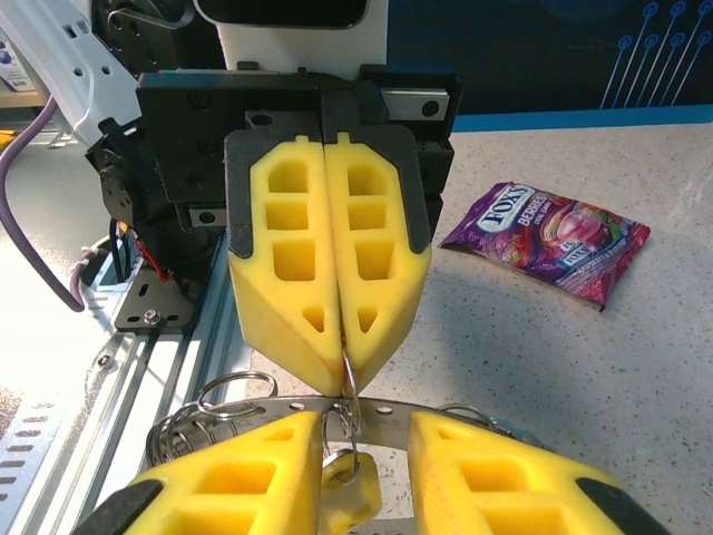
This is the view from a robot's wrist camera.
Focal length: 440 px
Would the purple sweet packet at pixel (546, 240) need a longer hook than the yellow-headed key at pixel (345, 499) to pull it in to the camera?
yes
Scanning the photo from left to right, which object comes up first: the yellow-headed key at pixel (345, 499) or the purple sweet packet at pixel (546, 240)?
the yellow-headed key
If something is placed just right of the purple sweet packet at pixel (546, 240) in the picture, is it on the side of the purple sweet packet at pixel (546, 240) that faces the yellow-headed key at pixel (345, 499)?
no
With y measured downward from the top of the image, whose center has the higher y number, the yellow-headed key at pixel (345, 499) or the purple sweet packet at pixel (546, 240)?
the yellow-headed key
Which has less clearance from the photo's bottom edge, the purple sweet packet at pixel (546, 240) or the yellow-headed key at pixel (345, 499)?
the yellow-headed key
